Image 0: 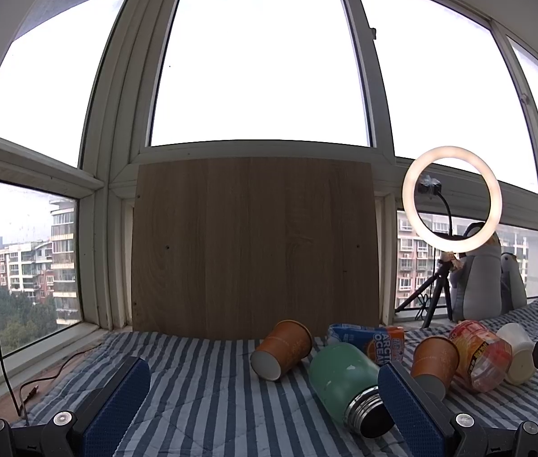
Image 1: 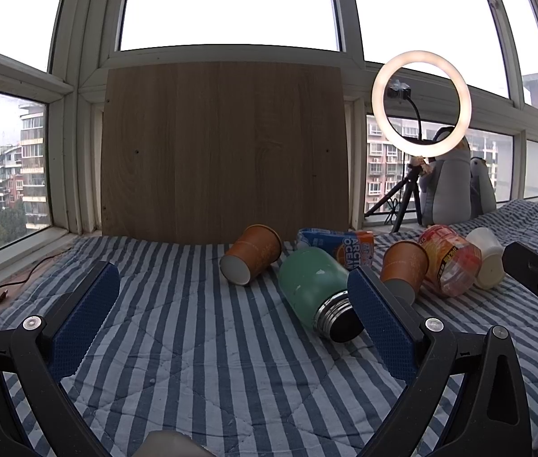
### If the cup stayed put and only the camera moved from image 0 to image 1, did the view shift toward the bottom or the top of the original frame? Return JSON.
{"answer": "the bottom"}

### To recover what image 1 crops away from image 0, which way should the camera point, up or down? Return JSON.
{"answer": "up"}

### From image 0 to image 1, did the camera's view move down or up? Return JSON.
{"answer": "down"}

